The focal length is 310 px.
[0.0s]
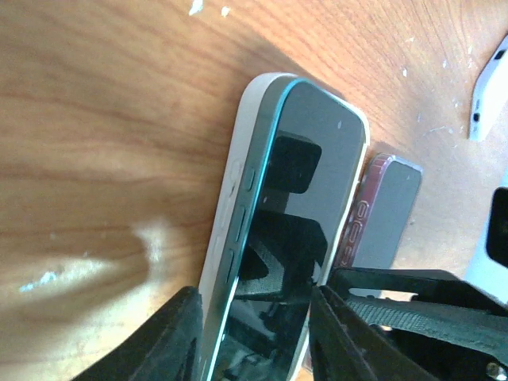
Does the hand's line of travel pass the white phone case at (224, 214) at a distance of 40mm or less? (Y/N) Y.
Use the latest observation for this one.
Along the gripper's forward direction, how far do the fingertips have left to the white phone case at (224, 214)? Roughly 20mm.
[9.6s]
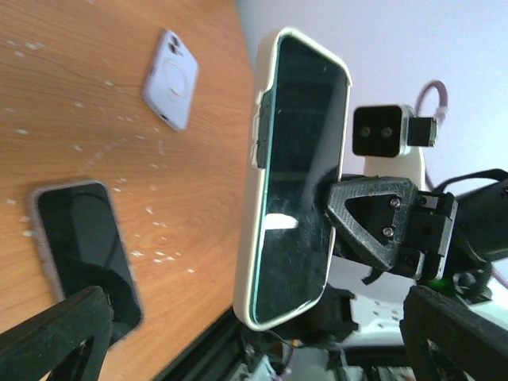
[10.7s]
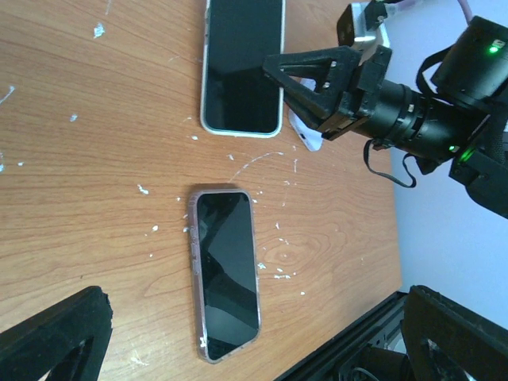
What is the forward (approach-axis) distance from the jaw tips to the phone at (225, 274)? Roughly 157mm.
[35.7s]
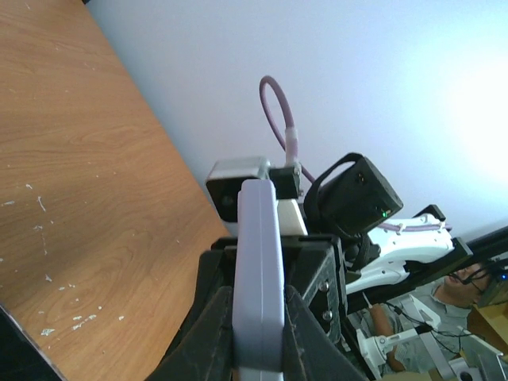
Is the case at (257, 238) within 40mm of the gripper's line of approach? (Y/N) Y.
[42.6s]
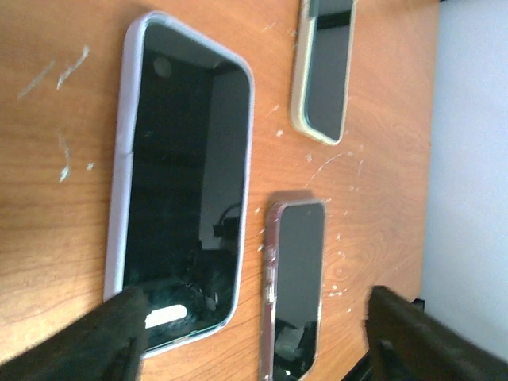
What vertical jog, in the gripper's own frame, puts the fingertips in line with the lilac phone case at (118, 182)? Up: 22mm.
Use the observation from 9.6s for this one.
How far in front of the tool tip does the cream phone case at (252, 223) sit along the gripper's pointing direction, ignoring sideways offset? Roughly 58mm.
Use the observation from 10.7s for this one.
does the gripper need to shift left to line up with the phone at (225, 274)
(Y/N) Y.
